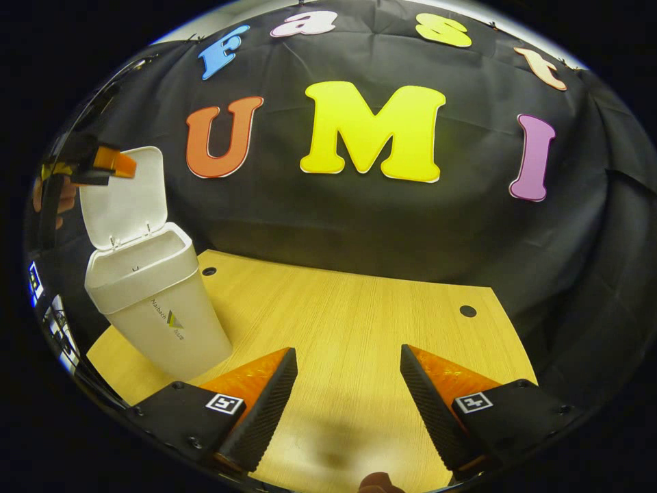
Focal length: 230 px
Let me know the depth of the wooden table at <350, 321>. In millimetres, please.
Roughly 483 millimetres.
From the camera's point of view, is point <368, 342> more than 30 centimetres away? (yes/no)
yes
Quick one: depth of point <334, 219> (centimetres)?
I'd estimate 58.7 centimetres.
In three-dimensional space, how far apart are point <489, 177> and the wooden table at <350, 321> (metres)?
Looks like 0.552 metres.
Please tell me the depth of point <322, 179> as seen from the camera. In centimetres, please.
It's about 53.6 centimetres away.
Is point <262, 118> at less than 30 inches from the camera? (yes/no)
yes
